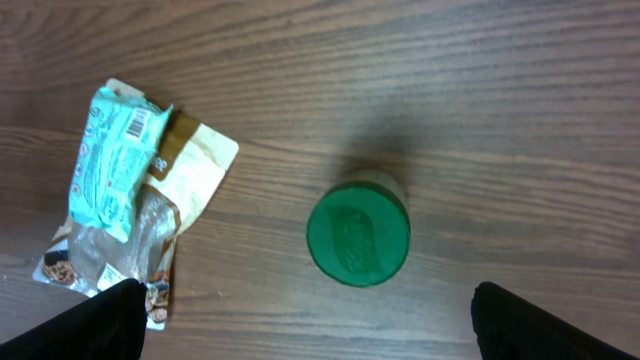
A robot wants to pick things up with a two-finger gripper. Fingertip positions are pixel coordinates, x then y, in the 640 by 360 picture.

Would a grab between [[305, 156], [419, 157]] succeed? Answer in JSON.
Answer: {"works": false, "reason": "slips"}

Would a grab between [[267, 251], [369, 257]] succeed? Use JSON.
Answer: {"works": false, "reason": "finger_hits_object"}

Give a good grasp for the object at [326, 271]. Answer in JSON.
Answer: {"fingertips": [[306, 200], [421, 247]]}

